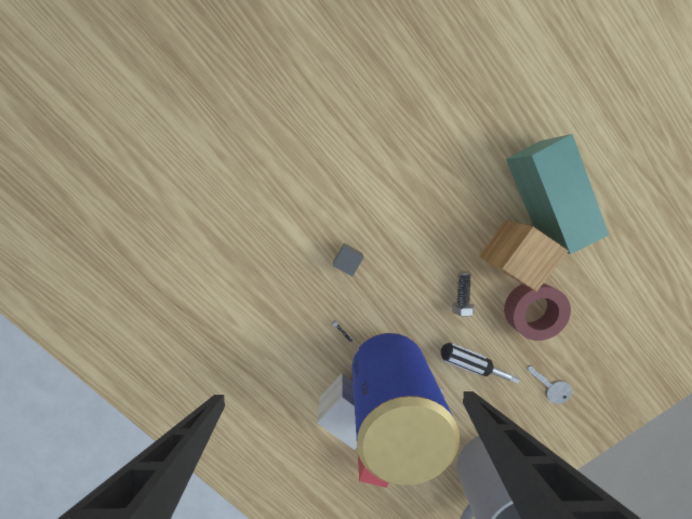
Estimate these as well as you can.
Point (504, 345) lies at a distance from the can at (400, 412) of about 167 mm.
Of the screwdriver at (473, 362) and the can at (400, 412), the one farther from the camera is the screwdriver.
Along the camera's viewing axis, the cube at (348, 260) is 298 mm out.
